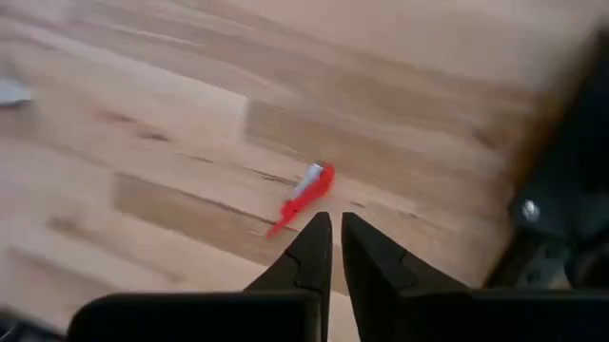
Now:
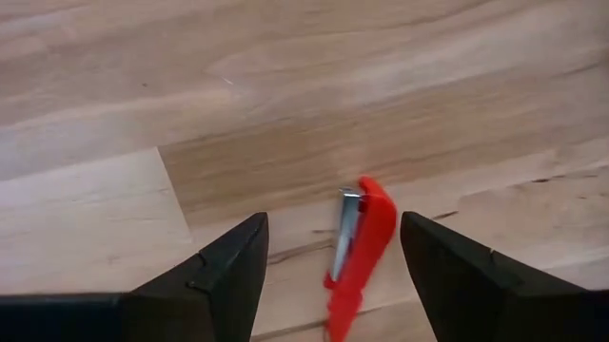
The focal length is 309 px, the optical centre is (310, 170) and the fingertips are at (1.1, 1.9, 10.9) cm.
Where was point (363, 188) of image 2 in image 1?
[324, 166]
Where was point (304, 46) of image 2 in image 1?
[335, 92]
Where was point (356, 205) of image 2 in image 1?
[318, 173]
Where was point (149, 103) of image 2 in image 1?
[255, 77]
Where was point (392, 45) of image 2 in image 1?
[374, 114]
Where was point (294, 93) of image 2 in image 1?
[320, 109]
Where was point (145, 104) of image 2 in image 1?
[253, 76]
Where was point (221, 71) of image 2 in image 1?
[294, 83]
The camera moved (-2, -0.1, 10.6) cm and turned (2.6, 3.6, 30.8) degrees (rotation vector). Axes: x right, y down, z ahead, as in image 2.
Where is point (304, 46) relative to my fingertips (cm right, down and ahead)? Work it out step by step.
Same point in image 1: (335, 92)
Lens distortion: small
With the camera's turn undone = (335, 92) rotated by (-2.6, -3.6, -30.8) degrees = (277, 109)
Shift in y = 109 − 46 = 63 px
Pixels from centre = 109 − 170 = -61 px
Depth = (focal length × move down − pixels from centre × move ahead) / shift = (309 × (-0.1) − (-61) × 10.6) / 63 = (-30.9 − (-646.6)) / 63 = 615.7 / 63 = 9.8 cm
Right of the camera = (x − centre x) × depth / focal length = (304 − 310) × 9.8 / 309 = -0.2 cm
Down from the camera = (y − centre y) × depth / focal length = (46 − 170) × 9.8 / 309 = -3.9 cm
From the fingertips = (right, down, depth) − fingertips = (-0.2, -3.9, 9.8) − (1.1, 1.9, 10.9) = (-1.3, -5.8, -1.1) cm
Between the fingers? no
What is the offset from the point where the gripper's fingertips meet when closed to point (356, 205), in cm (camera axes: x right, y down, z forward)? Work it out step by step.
Same point in image 1: (318, 173)
Lens distortion: small
With the camera's turn undone = (318, 173) rotated by (-2.6, -3.6, -30.8) degrees = (304, 187)
Shift in x = 304 − 356 = -52 px
Pixels from centre = 304 − 310 = -6 px
Depth = (focal length × move right − pixels from centre × move ahead) / shift = (309 × (-2) − (-6) × 10.6) / (-52) = (-618 − (-63.6)) / (-52) = -554.4 / (-52) = 10.7 cm
Right of the camera = (x − centre x) × depth / focal length = (356 − 310) × 10.7 / 309 = 1.6 cm
Down from the camera = (y − centre y) × depth / focal length = (205 − 170) × 10.7 / 309 = 1.2 cm
From the fingertips = (right, down, depth) − fingertips = (1.6, 1.2, 10.7) − (1.1, 1.9, 10.9) = (0.5, -0.7, -0.2) cm
Between the fingers? yes
